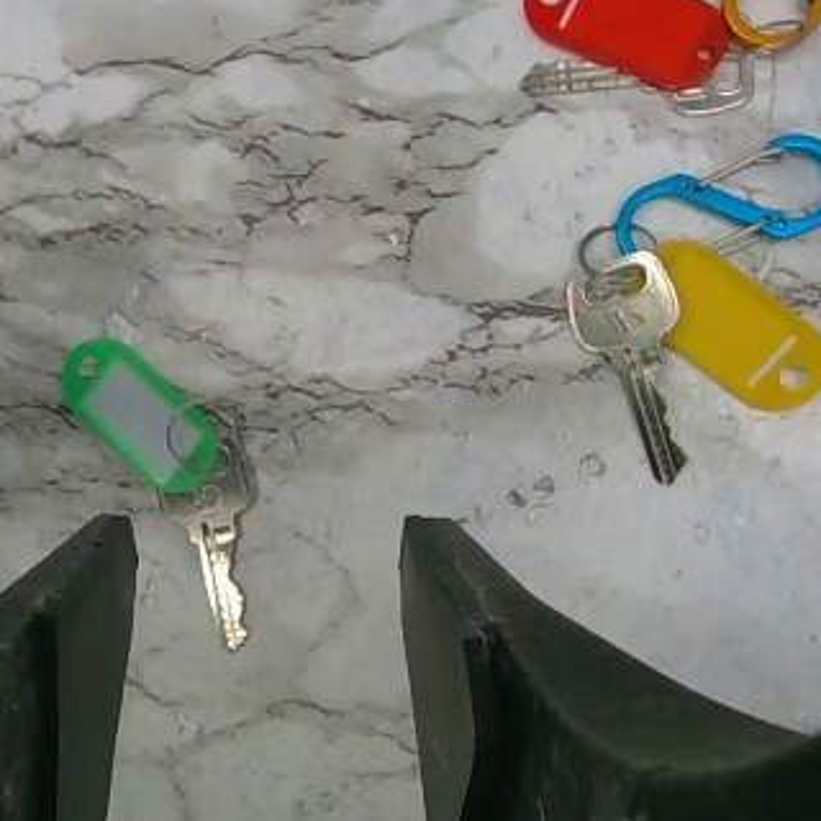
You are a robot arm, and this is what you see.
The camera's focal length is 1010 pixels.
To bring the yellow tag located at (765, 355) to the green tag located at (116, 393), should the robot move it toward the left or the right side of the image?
left
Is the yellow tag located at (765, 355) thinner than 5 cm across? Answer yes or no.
Yes.
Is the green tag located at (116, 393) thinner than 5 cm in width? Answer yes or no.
Yes.
